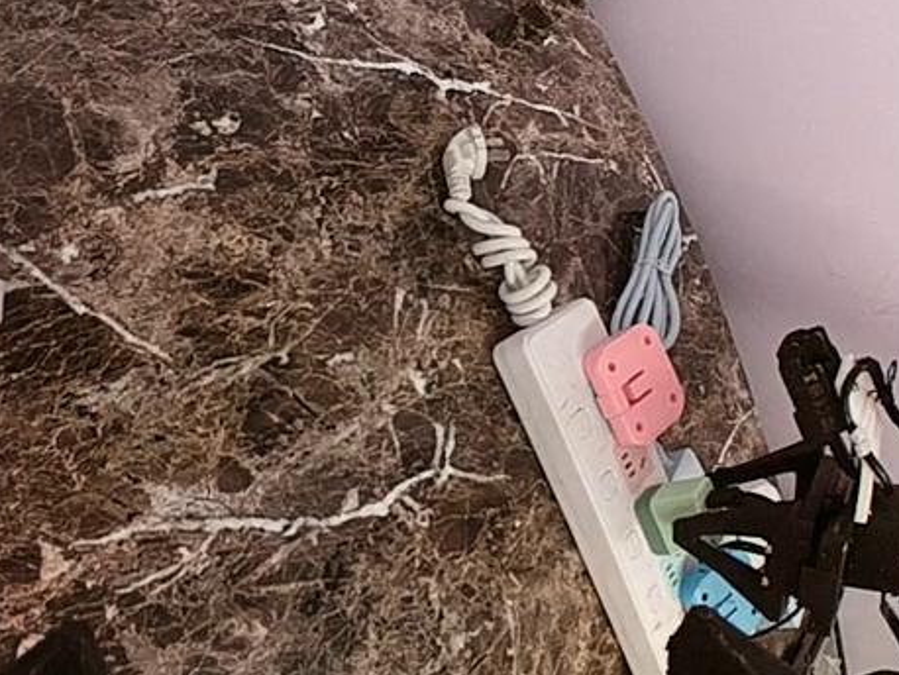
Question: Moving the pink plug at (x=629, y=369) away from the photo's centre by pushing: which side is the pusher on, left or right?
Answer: left

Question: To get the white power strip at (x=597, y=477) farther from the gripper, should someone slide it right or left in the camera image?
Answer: right

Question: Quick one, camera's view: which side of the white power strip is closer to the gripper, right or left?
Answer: left

